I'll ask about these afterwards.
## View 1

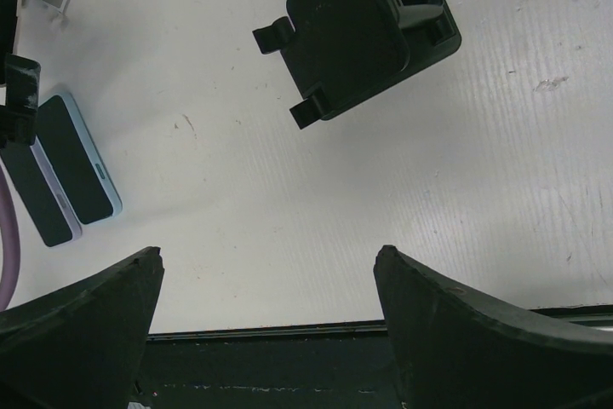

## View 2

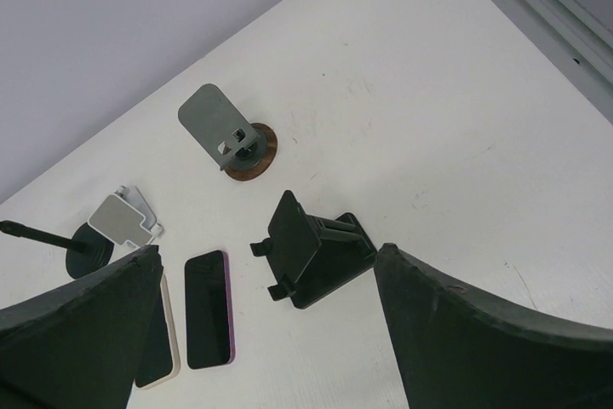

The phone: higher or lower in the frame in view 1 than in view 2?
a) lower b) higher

b) higher

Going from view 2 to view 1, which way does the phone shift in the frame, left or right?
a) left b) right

a) left

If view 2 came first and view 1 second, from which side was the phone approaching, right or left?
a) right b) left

a) right

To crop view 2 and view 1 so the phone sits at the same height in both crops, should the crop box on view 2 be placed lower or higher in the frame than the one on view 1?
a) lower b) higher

a) lower

